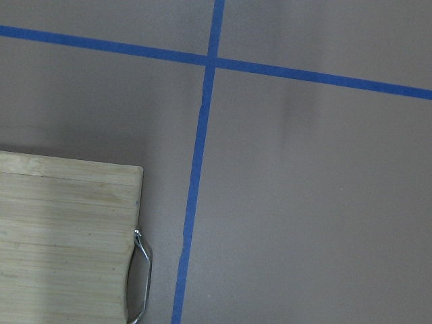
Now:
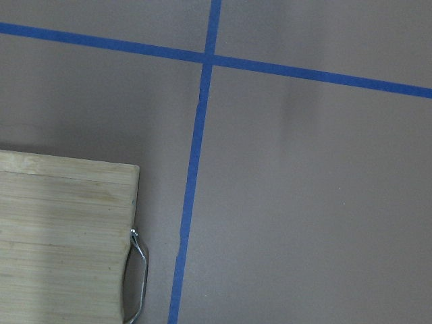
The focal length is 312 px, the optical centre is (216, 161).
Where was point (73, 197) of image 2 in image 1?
[78, 198]
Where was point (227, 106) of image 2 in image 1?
[230, 108]
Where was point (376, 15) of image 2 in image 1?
[377, 17]
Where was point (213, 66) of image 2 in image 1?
[216, 68]
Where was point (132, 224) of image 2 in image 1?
[136, 225]
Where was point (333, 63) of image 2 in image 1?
[335, 65]
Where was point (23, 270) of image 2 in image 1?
[28, 270]
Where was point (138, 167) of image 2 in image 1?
[141, 168]
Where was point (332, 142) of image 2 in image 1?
[333, 143]
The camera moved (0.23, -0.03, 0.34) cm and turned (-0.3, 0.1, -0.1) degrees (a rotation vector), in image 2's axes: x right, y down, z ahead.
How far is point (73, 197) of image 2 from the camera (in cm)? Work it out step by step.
Match in image 1: (78, 198)
Lens distortion: small
Corrected for the turn = (78, 198) rotated by (0.3, -0.1, 0.1) degrees = (77, 196)
Disparity in x = 77 - 73 = 4 px, too small to triangulate
Depth by eye ≈ 30.0 cm
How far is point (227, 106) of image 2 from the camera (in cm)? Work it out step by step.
Match in image 1: (230, 108)
Lens distortion: small
Corrected for the turn = (230, 108) rotated by (0.3, -0.1, 0.1) degrees = (230, 106)
Disparity in x = 230 - 227 = 3 px, too small to triangulate
Depth by eye ≈ 32.2 cm
